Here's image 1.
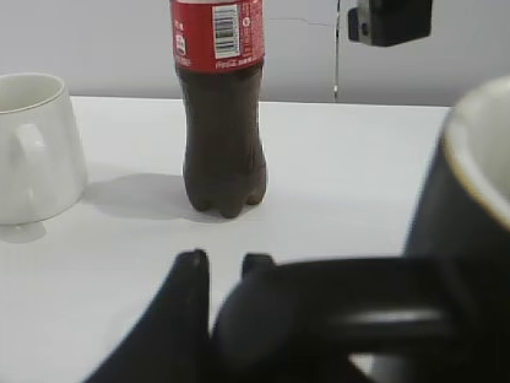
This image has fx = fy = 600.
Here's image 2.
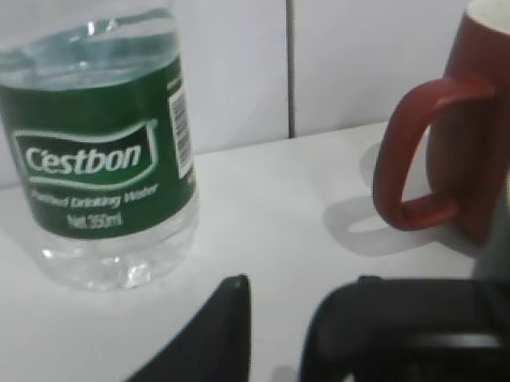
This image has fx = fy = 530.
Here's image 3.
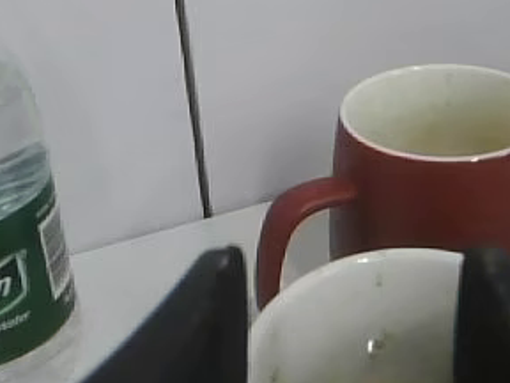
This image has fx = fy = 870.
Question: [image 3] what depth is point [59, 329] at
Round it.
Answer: Estimated at 32 centimetres.

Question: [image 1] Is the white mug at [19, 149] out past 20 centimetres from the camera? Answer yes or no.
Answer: yes

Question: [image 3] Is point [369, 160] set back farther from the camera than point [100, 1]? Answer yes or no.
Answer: no

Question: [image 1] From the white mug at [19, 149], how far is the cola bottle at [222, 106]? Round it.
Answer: Somewhere around 14 centimetres.

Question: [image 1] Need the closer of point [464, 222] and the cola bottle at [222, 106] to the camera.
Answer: point [464, 222]

